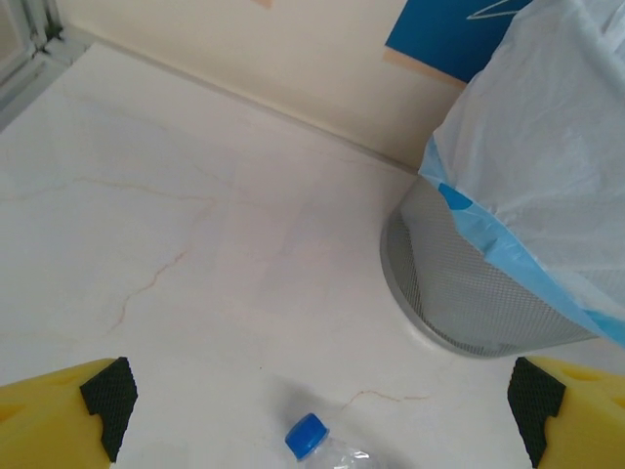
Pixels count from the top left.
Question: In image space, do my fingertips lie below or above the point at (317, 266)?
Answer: below

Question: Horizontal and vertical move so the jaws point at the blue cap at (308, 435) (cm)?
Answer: 0.6 left / 18.2 down

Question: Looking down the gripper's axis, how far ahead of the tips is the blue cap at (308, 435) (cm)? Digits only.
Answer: 11.9

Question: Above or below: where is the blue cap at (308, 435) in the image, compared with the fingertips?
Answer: below

